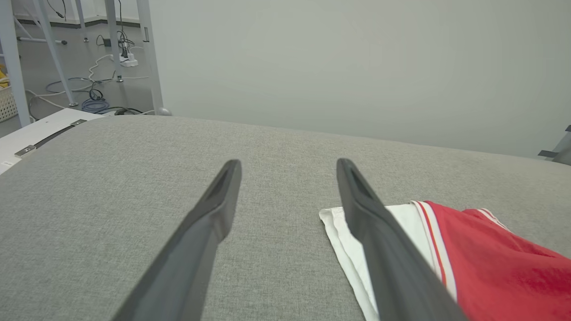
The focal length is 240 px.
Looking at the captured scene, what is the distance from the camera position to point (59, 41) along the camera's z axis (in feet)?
6.04

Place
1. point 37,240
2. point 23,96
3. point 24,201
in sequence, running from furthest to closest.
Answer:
point 23,96 → point 24,201 → point 37,240

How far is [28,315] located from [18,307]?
0.01m

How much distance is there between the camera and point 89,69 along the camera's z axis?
1475 millimetres

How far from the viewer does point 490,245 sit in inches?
9.99

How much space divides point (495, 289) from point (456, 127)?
586 mm

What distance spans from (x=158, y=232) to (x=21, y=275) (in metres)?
0.11

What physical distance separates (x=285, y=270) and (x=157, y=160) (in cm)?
21.9

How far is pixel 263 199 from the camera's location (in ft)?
0.92

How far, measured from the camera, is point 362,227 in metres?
0.08

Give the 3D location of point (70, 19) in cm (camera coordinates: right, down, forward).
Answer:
(-197.9, -129.8, 204.2)

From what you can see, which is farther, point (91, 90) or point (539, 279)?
point (91, 90)

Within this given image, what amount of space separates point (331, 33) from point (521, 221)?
484 millimetres

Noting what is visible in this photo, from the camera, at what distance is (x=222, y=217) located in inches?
3.19

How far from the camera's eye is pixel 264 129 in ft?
1.44

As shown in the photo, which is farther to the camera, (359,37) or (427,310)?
(359,37)

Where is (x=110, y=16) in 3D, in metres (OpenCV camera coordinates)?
(-0.913, -0.753, 1.181)

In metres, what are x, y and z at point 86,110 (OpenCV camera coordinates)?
(-0.924, -0.231, 1.073)

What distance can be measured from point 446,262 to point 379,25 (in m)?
0.50

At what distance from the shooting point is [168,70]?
0.62 meters

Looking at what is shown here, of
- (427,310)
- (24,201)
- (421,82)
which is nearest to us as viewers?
(427,310)

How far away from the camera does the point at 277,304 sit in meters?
0.20

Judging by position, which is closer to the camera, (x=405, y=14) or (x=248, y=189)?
(x=248, y=189)
